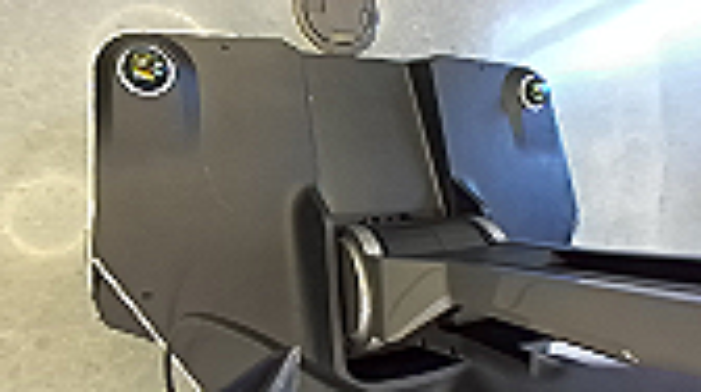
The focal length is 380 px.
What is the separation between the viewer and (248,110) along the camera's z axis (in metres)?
0.44

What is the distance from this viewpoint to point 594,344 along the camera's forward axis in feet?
0.65

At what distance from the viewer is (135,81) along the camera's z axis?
0.40 metres

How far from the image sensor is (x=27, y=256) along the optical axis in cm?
60.9

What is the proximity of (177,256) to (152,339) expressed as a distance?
3.32 inches

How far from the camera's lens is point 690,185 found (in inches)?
48.30

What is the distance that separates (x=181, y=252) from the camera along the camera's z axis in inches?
15.25

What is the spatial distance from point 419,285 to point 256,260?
0.18m

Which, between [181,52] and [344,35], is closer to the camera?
[181,52]

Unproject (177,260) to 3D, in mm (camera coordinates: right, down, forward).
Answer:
(-176, 66, 385)

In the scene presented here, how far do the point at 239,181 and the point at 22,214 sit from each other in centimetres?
45.1

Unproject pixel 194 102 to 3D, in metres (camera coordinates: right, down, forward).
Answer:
(-0.173, -0.104, 0.419)

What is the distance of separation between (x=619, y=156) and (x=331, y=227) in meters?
1.13

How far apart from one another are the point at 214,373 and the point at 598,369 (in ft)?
1.06

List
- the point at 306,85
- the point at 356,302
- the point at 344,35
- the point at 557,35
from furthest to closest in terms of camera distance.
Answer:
1. the point at 557,35
2. the point at 344,35
3. the point at 306,85
4. the point at 356,302

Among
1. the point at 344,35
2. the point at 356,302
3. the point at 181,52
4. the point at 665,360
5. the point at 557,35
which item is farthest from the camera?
the point at 557,35

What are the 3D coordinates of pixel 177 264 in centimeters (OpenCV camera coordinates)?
(-17.6, 7.0, 38.4)

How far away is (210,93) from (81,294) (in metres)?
0.45

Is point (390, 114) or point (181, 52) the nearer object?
point (181, 52)

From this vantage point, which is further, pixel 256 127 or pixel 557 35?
pixel 557 35

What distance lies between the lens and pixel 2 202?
604 mm

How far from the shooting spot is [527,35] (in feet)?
3.34

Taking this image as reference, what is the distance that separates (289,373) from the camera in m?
0.11
